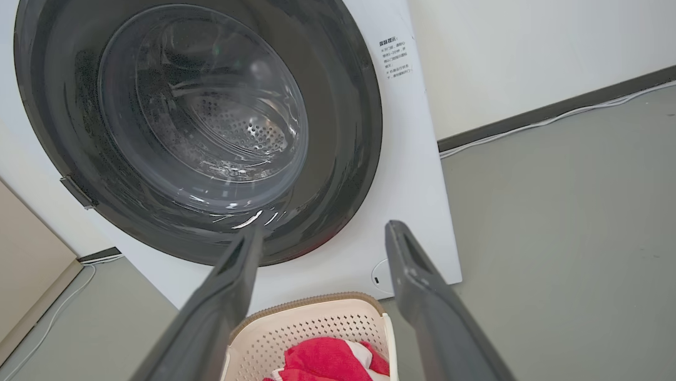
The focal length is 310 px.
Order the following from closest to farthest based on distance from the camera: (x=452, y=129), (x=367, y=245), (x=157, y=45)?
(x=157, y=45) < (x=367, y=245) < (x=452, y=129)

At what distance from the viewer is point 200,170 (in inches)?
20.71

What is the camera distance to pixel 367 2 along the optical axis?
1.279ft

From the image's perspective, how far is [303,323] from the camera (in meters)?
0.563

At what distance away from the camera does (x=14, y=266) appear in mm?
1189

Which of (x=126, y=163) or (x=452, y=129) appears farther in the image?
(x=452, y=129)

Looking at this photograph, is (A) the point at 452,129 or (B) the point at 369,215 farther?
(A) the point at 452,129

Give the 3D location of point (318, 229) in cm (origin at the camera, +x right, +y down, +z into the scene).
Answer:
(-3.2, 6.5, 51.2)

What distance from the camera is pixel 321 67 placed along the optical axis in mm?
390

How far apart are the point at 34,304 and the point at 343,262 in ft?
4.973

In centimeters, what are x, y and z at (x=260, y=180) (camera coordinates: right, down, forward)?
(-13.1, -1.6, 51.6)

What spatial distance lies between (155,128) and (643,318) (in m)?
0.821

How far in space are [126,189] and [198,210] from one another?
12.3cm

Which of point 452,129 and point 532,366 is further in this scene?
point 452,129

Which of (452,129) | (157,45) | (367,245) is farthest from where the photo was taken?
(452,129)

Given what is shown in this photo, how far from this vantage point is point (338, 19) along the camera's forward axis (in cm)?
35.8

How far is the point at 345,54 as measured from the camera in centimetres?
37.9

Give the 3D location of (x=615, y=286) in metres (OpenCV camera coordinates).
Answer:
(0.466, 0.160, 0.523)

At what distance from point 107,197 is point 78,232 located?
4.119 ft

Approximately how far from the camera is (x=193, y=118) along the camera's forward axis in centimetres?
49.0

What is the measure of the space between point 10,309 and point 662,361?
6.408 ft

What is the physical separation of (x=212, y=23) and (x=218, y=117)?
140mm

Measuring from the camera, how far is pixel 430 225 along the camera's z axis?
0.588 metres
